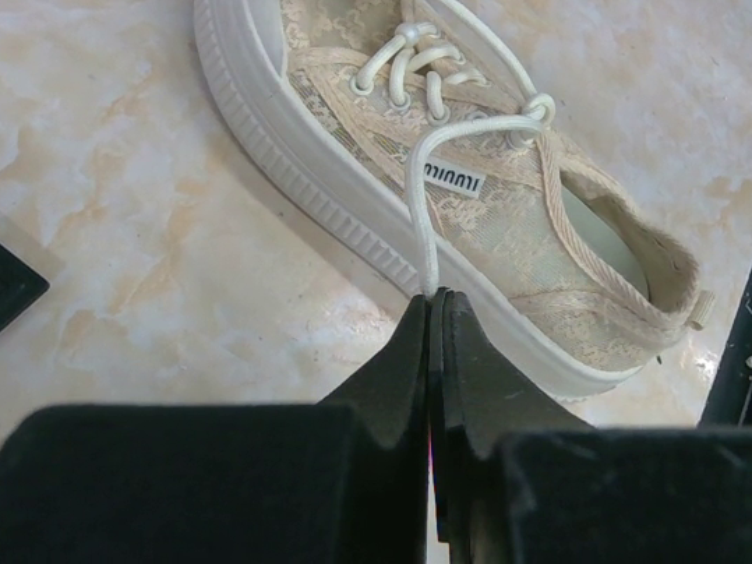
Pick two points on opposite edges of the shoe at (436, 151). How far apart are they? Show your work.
Actual size ≈ 9.6 cm
Edges: (334, 232), (529, 79)
Apparent size = √((529 - 334)² + (232 - 79)²) = 248 px
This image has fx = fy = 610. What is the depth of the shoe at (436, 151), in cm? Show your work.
Depth = focal length × actual size / apparent size = 610 × 9.6 / 248 = 23.6 cm
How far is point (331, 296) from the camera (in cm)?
24.7
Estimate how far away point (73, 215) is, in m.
0.215
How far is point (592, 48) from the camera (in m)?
0.374
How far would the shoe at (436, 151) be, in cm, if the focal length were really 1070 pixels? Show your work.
Depth = focal length × actual size / apparent size = 1070 × 9.6 / 248 = 41.4 cm
